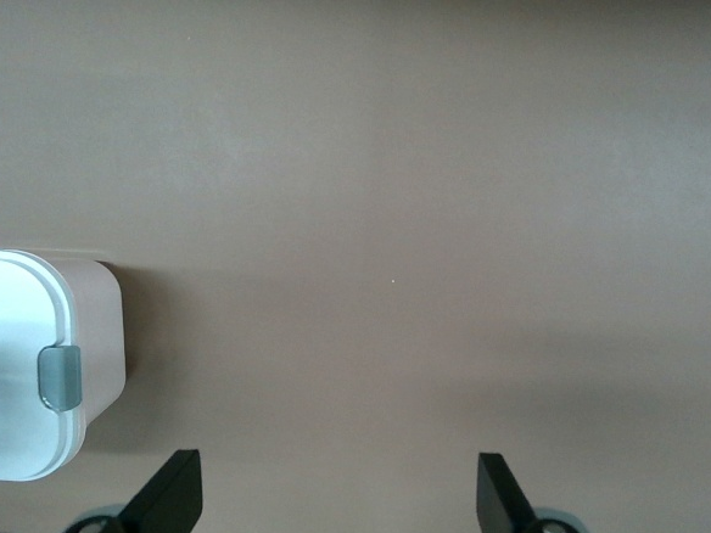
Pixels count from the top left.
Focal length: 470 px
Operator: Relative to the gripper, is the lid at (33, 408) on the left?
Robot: Yes
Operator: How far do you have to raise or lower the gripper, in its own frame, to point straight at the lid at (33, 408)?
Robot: Down by 3.5 inches
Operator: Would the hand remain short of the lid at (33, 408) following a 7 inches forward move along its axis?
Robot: Yes
